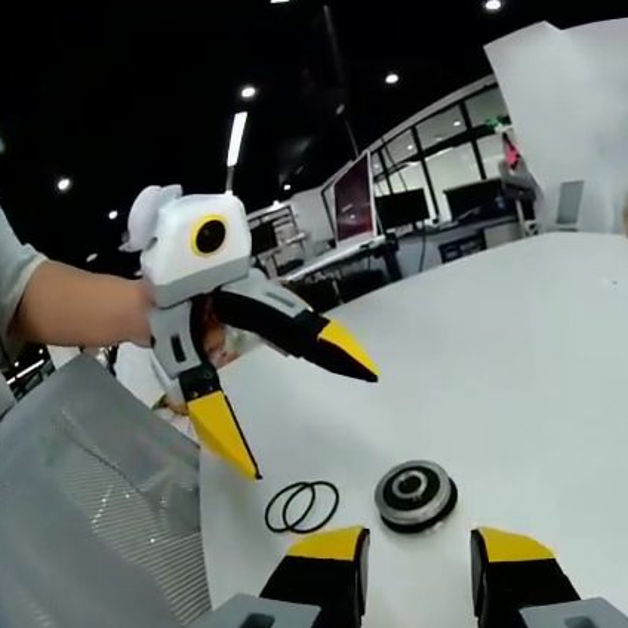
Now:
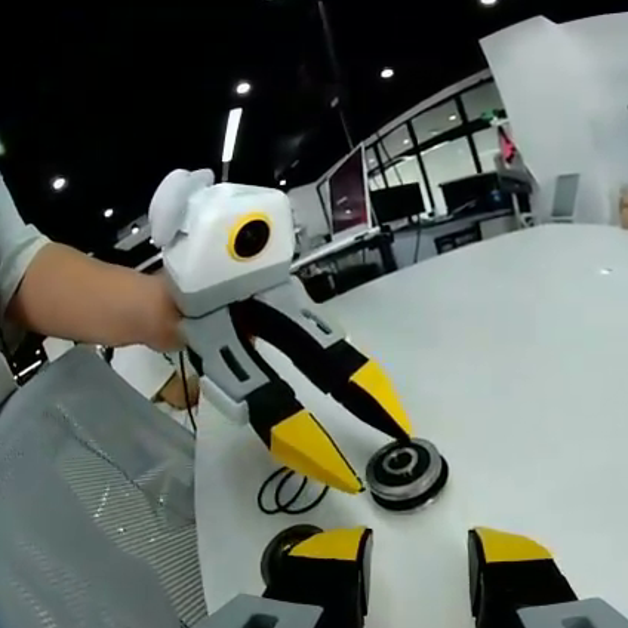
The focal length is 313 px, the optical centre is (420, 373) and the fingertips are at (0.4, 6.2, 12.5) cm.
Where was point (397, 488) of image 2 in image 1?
[407, 512]
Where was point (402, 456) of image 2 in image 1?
[411, 480]
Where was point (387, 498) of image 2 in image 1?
[396, 522]
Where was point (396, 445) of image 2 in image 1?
[404, 467]
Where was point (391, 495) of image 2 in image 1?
[400, 519]
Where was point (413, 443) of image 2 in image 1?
[422, 466]
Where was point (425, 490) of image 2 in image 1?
[434, 515]
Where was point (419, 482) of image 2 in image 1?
[429, 506]
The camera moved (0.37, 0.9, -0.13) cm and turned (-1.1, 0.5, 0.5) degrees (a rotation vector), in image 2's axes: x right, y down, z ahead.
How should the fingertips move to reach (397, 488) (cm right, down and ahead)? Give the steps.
Same point in image 1: (407, 512)
Lens distortion: too large to triangulate
Estimated depth ≈ 15.0 cm
Right of the camera ≈ -1.2 cm
Down from the camera ≈ 5.8 cm
From the fingertips = (right, down, depth) - fingertips = (-1.2, 5.8, 15.0) - (0.4, 6.2, 12.5) = (-1.6, -0.4, 2.5) cm
Would the fingertips close on that exact spot? no
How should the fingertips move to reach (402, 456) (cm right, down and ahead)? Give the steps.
Same point in image 1: (411, 480)
Lens distortion: too large to triangulate
Estimated depth ≈ 16.6 cm
Right of the camera ≈ -1.0 cm
Down from the camera ≈ 4.6 cm
From the fingertips = (right, down, depth) - fingertips = (-1.0, 4.6, 16.6) - (0.4, 6.2, 12.5) = (-1.4, -1.6, 4.1) cm
Would the fingertips close on that exact spot? no
